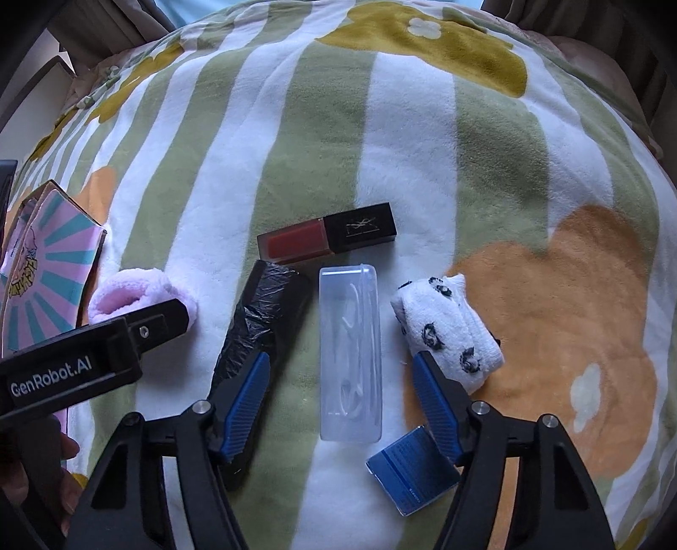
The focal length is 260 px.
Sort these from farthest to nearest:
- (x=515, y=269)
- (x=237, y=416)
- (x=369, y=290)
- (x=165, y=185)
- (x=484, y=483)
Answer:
(x=165, y=185) → (x=515, y=269) → (x=369, y=290) → (x=237, y=416) → (x=484, y=483)

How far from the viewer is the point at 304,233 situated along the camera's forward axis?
0.479 feet

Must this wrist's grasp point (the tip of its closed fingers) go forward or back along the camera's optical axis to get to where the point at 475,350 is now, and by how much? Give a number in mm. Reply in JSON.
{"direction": "back", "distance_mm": 20}

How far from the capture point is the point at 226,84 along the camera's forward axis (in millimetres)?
190

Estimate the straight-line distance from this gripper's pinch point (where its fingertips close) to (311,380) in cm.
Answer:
3.1

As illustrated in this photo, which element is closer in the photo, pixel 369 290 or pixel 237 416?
pixel 237 416

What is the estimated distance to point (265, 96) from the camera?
7.13 inches

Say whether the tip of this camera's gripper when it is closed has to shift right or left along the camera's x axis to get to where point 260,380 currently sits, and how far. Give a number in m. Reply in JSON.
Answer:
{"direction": "left", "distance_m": 0.033}

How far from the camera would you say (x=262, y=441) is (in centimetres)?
13.6

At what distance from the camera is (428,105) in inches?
5.75

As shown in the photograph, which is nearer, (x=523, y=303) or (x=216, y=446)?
(x=216, y=446)

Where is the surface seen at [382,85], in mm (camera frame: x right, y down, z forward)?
(34, -158, 154)

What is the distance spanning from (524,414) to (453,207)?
0.139m

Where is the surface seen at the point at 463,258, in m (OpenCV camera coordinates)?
(0.077, -0.019, 0.147)

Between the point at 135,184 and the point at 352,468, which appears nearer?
the point at 352,468

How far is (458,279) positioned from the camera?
0.130 m

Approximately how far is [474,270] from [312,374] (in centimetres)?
11.7

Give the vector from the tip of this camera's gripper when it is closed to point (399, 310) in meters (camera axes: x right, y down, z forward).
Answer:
(0.030, -0.025, 0.001)

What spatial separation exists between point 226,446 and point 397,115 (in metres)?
0.209

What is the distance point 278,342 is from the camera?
5.57 inches

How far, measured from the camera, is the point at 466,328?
113 mm

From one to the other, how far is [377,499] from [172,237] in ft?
0.783

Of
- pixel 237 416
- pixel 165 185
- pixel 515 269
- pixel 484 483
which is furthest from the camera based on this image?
pixel 165 185

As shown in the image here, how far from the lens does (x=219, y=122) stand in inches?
7.64

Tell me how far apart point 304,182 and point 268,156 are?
0.042 meters

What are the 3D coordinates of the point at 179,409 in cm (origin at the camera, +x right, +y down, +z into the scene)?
(-11.1, 8.4, 14.2)

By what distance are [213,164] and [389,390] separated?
0.219 meters
